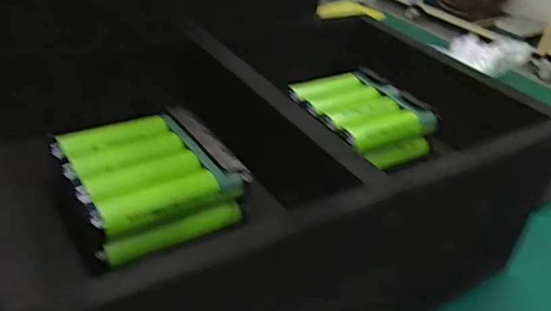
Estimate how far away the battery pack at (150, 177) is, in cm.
47.9
